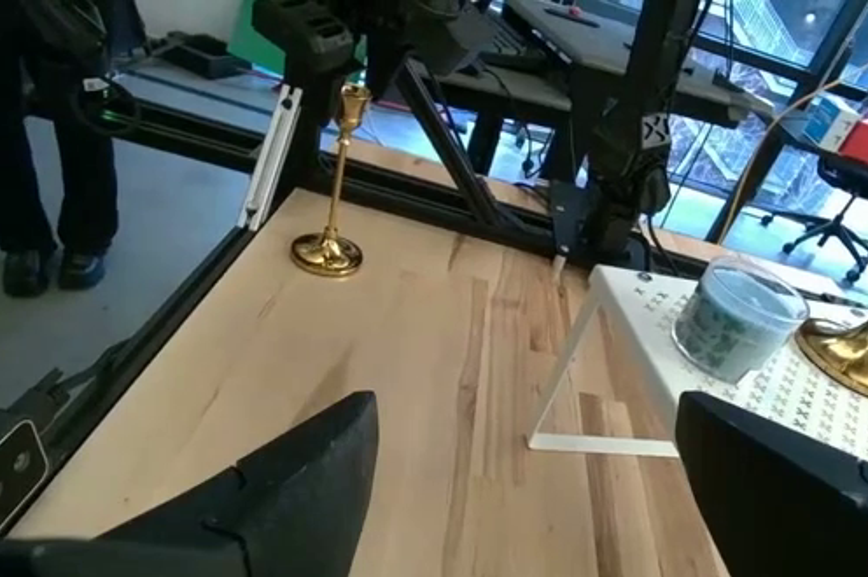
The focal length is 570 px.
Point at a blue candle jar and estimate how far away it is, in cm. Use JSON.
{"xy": [744, 312], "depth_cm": 26.2}
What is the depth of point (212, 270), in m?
0.481
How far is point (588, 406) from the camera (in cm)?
47.6
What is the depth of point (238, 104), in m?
2.965
